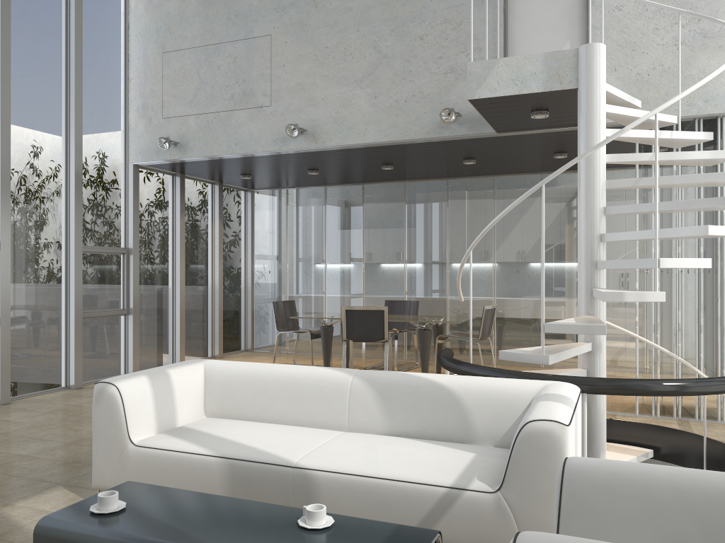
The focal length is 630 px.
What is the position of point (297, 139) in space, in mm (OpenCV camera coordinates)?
(-733, -1477, 7024)

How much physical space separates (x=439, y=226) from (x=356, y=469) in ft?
21.4

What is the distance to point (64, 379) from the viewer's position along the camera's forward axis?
7.07 m

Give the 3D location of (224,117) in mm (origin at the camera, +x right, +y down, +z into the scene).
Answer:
(-1629, -1821, 7392)

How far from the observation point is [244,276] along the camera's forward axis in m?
10.5

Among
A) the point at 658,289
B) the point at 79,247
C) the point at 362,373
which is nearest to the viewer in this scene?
the point at 362,373

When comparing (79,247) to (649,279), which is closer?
(649,279)

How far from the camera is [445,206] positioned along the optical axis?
9.18 meters

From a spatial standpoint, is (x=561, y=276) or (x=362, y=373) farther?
(x=561, y=276)

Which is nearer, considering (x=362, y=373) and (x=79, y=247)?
(x=362, y=373)

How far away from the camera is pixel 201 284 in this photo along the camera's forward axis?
9.38 m

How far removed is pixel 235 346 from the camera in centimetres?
1021

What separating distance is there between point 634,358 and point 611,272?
1166mm

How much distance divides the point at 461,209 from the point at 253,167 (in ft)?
9.93

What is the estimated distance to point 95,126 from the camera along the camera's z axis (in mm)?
7497

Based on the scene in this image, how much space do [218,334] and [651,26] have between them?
22.9 ft

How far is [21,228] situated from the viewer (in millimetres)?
6562

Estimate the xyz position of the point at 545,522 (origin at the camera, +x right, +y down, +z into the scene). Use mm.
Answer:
(762, 1047, 2613)

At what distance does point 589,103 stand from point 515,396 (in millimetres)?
2430

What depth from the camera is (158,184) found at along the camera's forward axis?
851cm

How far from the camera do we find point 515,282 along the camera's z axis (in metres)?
8.83

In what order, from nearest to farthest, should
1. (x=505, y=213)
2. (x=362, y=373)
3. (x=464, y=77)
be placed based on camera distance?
(x=362, y=373), (x=505, y=213), (x=464, y=77)

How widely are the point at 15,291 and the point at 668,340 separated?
256 inches
